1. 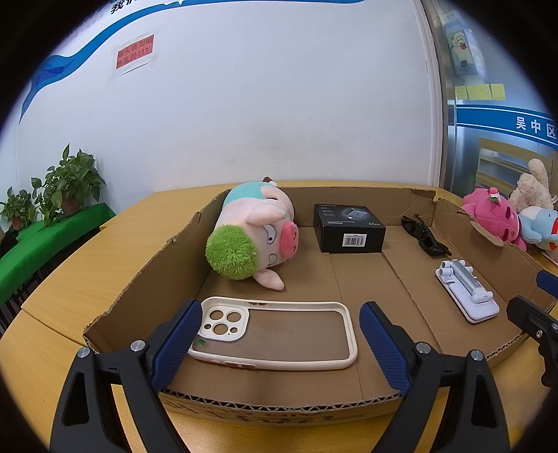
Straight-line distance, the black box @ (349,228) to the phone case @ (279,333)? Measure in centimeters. roughly 18.2 cm
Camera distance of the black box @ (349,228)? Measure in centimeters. roughly 29.9 cm
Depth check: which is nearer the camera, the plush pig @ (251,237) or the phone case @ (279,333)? the phone case
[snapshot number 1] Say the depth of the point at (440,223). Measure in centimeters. roughly 35.2 cm
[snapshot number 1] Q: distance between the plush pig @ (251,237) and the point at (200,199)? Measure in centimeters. roughly 50.1 cm
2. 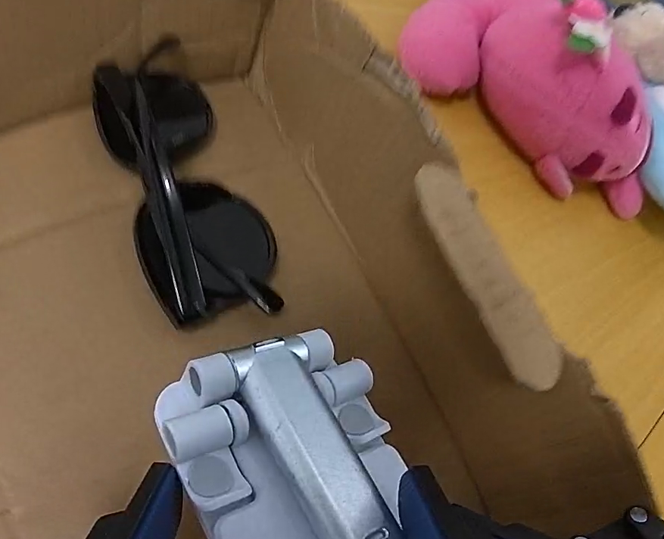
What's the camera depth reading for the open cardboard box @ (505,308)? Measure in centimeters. roughly 13.8 cm
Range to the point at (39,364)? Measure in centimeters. roughly 14.0 cm
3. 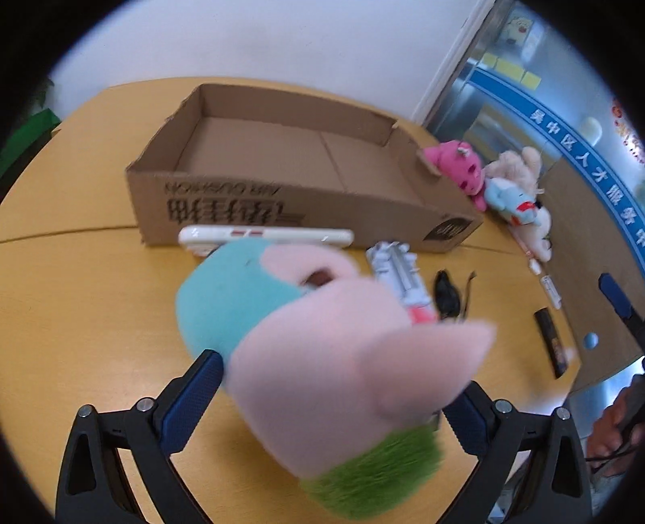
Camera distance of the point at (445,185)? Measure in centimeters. roughly 37.7 cm
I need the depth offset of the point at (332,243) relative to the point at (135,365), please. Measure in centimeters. roughly 9.5 cm
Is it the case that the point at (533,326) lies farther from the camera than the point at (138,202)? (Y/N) Y
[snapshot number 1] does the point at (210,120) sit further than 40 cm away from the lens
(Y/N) Y
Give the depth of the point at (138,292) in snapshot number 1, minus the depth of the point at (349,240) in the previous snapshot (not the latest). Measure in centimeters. -7.7 cm
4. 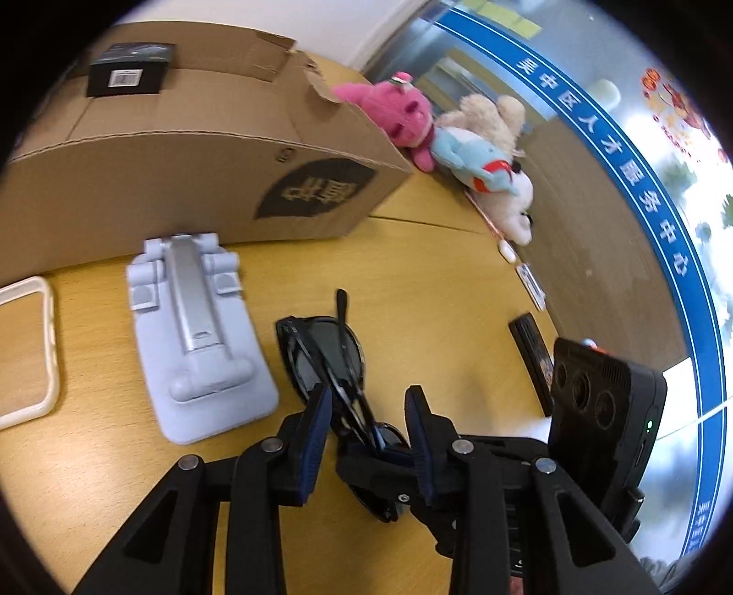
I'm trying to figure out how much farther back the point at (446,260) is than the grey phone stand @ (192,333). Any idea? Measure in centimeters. roughly 23.1 cm
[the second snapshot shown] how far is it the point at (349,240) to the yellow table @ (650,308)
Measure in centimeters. roughly 25.4 cm
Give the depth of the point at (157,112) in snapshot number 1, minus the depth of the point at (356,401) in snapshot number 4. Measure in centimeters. 53.1 cm
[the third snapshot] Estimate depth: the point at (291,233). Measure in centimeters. roughly 21.9 cm
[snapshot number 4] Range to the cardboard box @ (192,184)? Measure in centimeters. roughly 10.3 cm
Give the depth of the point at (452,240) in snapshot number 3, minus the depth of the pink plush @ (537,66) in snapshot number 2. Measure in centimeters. 6.6 cm
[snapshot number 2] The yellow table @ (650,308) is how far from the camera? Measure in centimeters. roughly 29.6 cm
